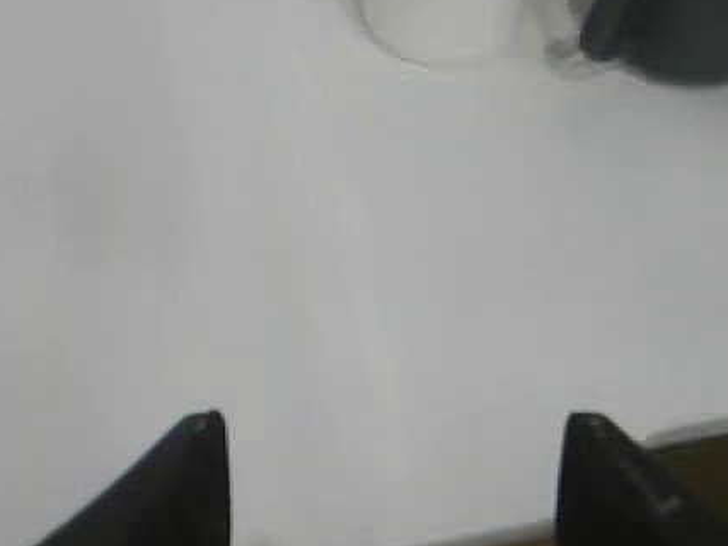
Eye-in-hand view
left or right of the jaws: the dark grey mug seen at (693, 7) right
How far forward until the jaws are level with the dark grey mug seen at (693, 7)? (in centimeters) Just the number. 32.8
